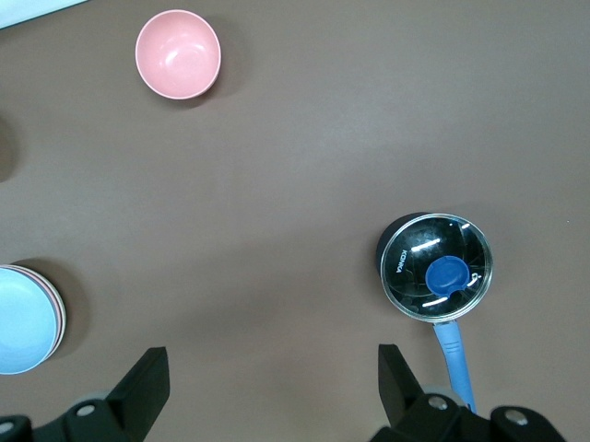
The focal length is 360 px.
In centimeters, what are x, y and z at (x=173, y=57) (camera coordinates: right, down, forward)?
(-20.2, -27.0, 57.9)

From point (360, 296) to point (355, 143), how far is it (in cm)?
26.7

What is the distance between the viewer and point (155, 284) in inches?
25.60

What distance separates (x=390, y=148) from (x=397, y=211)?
4.23 inches

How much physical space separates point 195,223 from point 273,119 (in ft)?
0.743

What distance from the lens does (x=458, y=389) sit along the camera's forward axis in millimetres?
566

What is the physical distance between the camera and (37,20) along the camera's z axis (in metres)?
0.600

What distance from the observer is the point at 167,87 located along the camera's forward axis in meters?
0.573

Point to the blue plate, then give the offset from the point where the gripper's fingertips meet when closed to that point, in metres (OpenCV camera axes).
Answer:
(24, 320), offset (-0.479, 0.117, 0.471)

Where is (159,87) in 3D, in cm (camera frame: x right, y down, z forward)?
(-22.1, -21.5, 56.6)

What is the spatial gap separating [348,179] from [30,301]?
1.973ft

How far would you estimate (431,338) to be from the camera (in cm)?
63.6

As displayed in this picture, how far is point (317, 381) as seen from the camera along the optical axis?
2.160ft

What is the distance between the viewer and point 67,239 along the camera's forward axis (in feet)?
2.135

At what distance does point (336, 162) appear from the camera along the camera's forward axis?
0.610 metres
